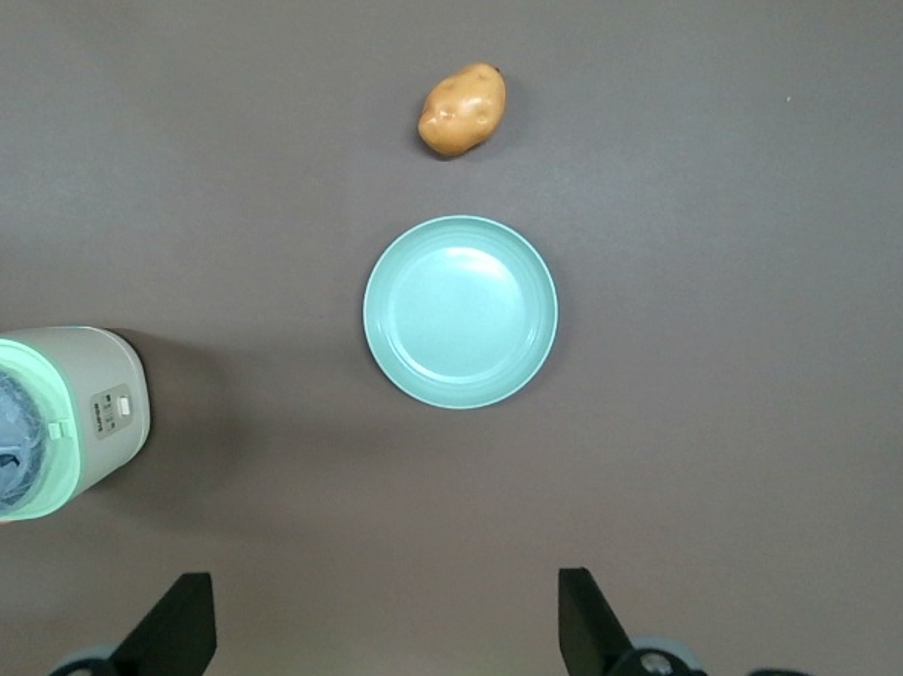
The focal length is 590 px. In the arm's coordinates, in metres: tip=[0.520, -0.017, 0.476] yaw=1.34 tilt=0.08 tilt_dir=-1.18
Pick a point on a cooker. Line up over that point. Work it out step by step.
Cooker: pixel (34, 425)
Going straight down, the gripper lands at: (449, 337)
Gap right in the picture ~ -0.336 m
Gap up in the picture ~ -0.044 m
Picture right, in the arm's axes = (cos(yaw), sin(yaw)) = (cos(1.34), sin(1.34)) = (0.229, 0.973)
Picture up, in the arm's axes = (-sin(yaw), cos(yaw)) = (-0.973, 0.229)
Move = gap right * picture right + gap up * picture up = -0.336 * (0.229, 0.973) + (-0.044) * (-0.973, 0.229) = (-0.034, -0.337) m
New position = tip + move = (0.520, -0.017) + (-0.034, -0.337) = (0.486, -0.354) m
Length of the move = sqrt((-0.034)**2 + (-0.337)**2) = 0.339 m
Lined up before moving (within 0.02 m)? 0.339 >= 0.02, so no
